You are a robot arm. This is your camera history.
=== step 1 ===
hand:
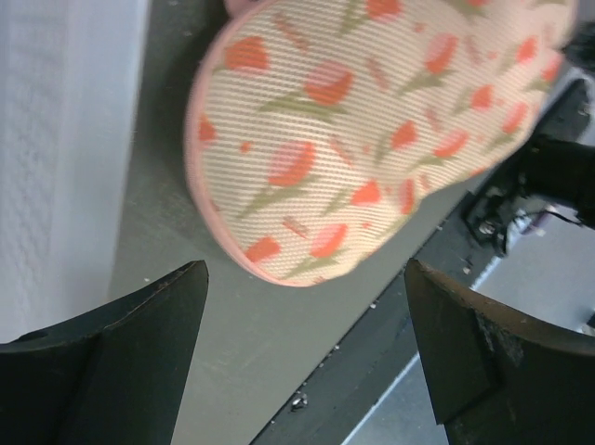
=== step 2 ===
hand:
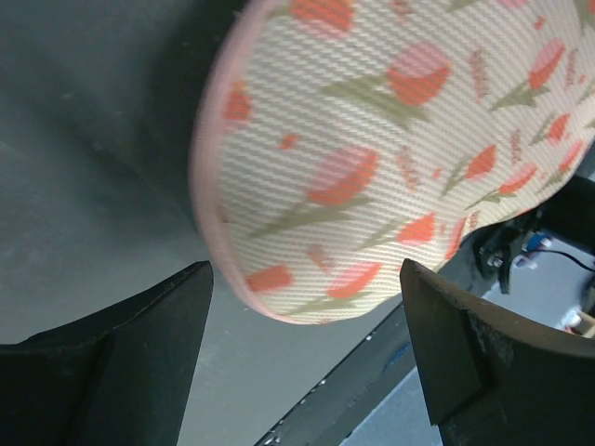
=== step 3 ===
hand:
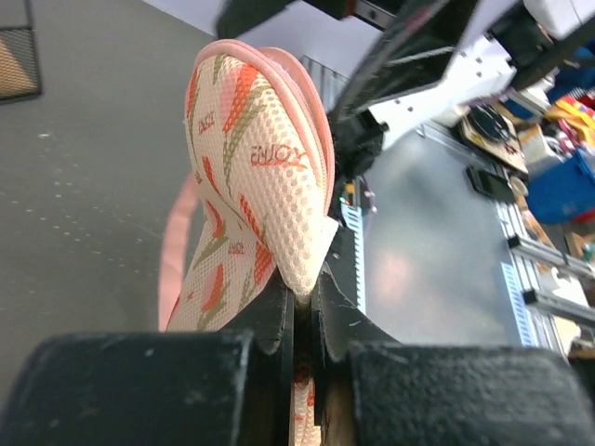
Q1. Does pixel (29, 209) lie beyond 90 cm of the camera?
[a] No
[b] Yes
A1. [a]

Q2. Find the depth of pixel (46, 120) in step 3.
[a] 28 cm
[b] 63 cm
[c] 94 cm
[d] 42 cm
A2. [d]

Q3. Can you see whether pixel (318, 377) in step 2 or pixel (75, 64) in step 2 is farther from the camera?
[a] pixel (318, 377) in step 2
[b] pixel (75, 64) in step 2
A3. [a]

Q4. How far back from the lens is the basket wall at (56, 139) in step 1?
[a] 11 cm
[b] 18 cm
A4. [b]

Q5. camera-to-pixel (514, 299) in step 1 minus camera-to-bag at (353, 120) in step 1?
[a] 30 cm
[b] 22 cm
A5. [a]

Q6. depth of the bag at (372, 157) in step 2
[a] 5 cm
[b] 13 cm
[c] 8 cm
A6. [b]

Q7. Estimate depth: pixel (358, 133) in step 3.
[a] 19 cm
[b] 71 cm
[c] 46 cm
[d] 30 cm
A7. [c]

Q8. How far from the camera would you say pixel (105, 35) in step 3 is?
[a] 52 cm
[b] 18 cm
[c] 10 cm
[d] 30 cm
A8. [a]

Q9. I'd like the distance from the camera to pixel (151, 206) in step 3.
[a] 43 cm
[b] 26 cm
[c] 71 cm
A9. [a]

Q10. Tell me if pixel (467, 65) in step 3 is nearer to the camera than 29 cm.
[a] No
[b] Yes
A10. [a]

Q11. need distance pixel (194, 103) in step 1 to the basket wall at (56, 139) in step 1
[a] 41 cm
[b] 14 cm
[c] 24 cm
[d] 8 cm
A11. [d]

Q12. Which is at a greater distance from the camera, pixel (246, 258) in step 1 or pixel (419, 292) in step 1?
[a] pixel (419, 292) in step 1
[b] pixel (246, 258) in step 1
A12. [b]

